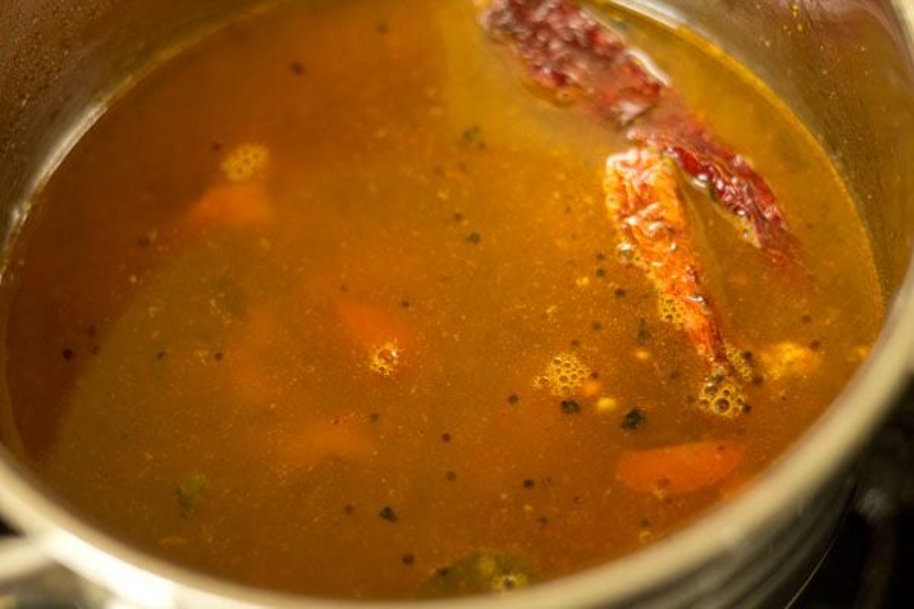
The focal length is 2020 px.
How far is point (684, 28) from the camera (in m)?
0.486
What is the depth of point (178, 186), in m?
0.451
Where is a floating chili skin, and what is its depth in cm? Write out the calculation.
Location: (663, 244)
Edges: (623, 153), (715, 366)
Apparent size = sqrt((715 - 623)^2 + (366 - 153)^2) = 232 px
True size: about 4.9 cm
Distance from the camera = focal length * true size / apparent size = 2020 * 4.9 / 232 = 42.7 cm
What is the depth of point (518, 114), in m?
0.457
